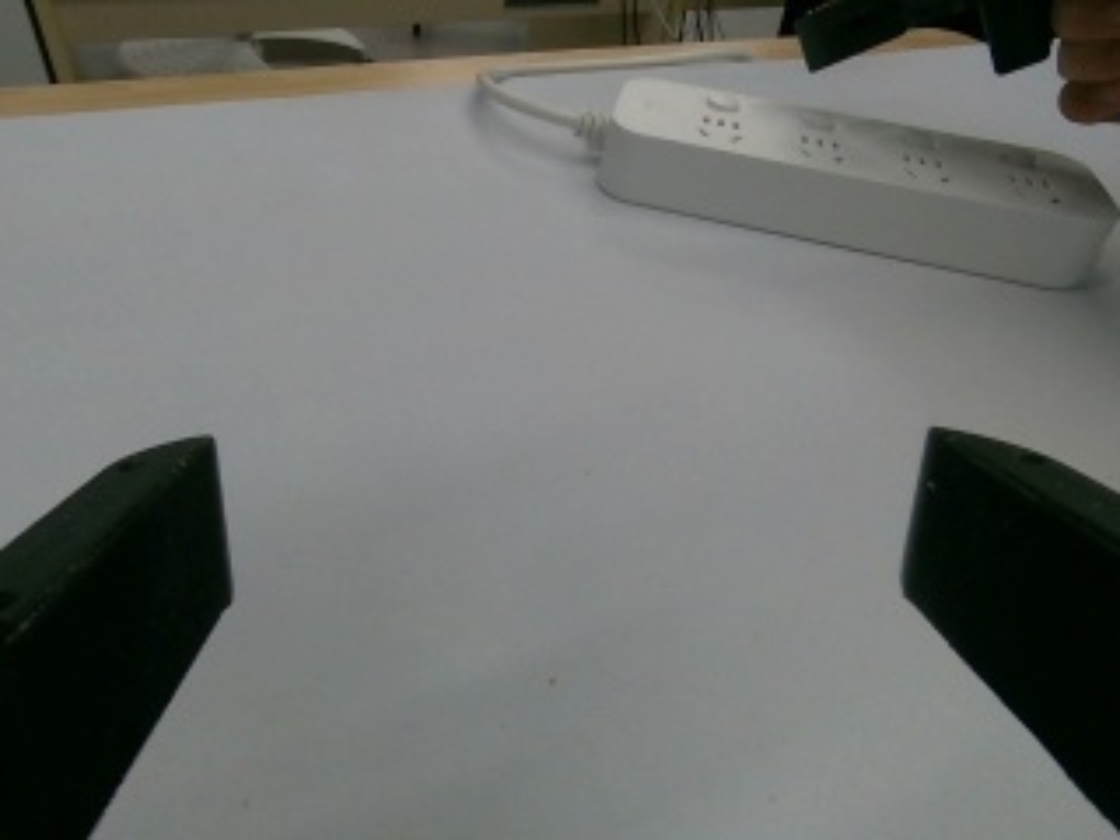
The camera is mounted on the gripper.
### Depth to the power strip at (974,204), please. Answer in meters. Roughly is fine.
About 0.29m.

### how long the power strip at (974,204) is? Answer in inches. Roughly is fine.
About 8in.

